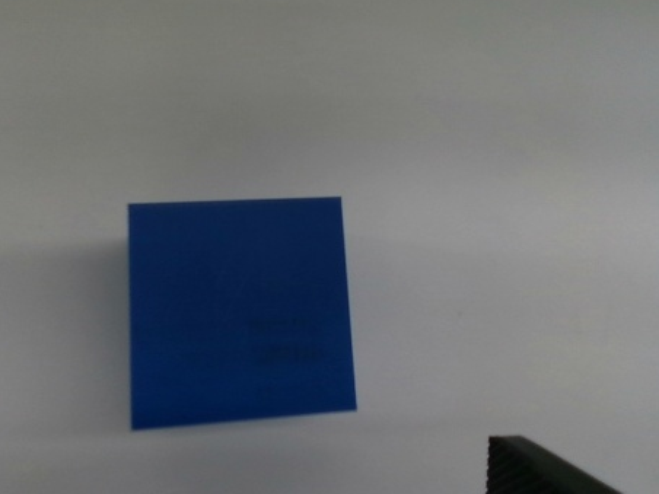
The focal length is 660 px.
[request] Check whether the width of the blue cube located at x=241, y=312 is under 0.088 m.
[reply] Yes.
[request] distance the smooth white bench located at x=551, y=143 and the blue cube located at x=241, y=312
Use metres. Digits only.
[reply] 0.11
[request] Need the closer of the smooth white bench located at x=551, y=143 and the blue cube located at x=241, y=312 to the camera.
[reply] blue cube
